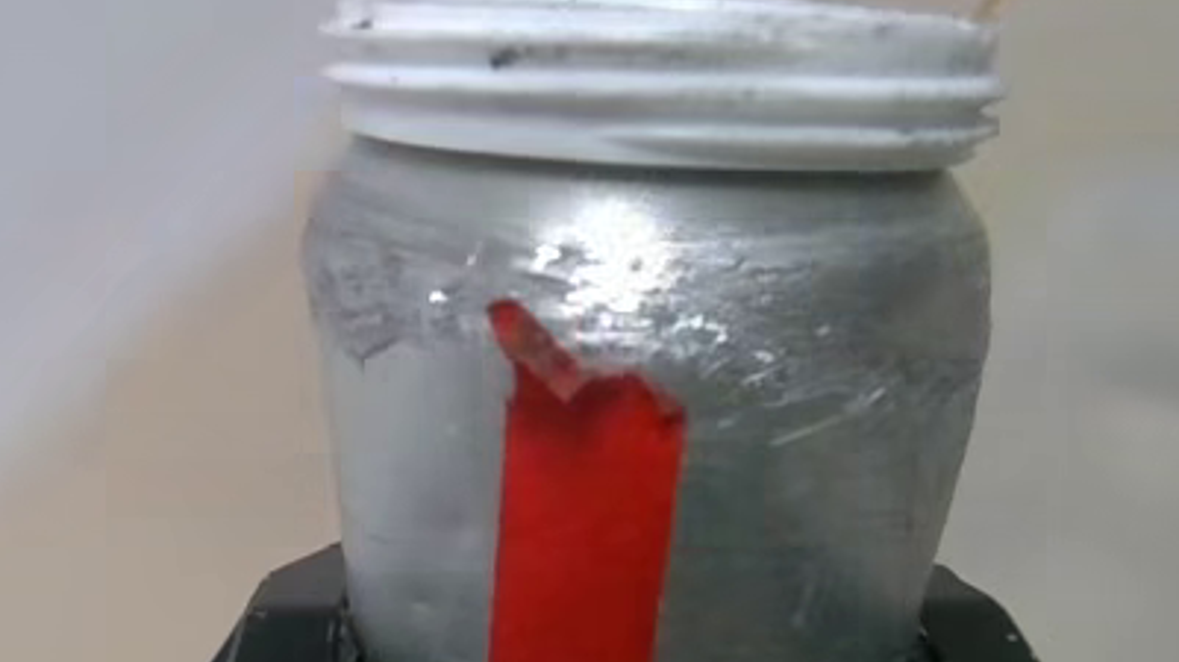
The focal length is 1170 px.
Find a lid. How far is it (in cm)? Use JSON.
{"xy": [721, 80], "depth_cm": 5.9}
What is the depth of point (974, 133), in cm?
6.4
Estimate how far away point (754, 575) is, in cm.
6.3
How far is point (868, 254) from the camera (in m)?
0.062
